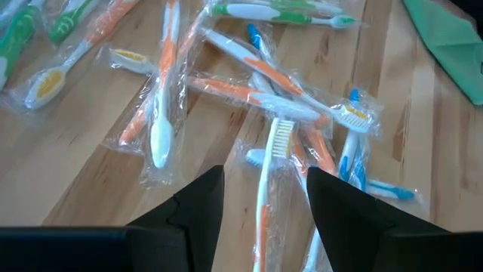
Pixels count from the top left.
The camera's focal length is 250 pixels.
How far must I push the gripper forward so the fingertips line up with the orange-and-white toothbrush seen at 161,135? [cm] roughly 4.9 centimetres
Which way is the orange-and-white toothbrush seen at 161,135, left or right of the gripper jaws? left
